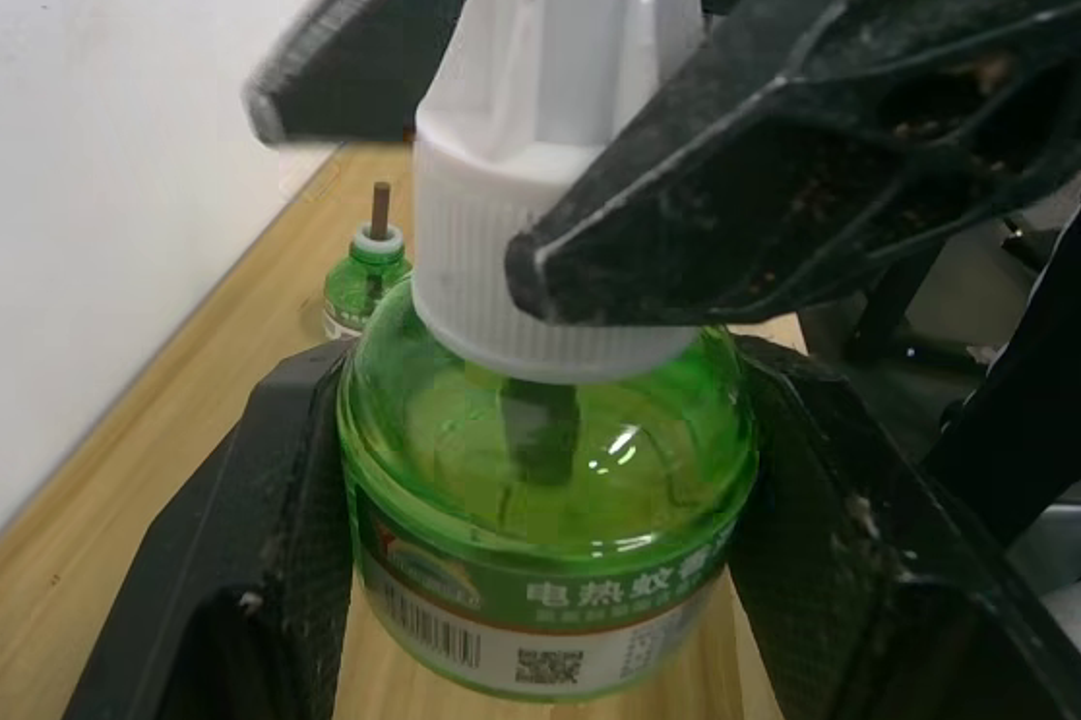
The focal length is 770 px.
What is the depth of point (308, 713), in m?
0.063
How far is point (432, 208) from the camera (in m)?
0.063
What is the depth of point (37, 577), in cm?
25.2
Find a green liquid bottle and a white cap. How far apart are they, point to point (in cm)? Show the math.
Green liquid bottle: at (545, 527), depth ≈ 6.5 cm
White cap: at (584, 6), depth ≈ 5.6 cm
Difference in the image plane ≈ 4.1 cm
Depth difference = 6.5 − 5.6 = 0.9 cm
Distance = √(difference in the image plane² + depth difference²) = √(4.1² + 0.9²) = 4.2 cm
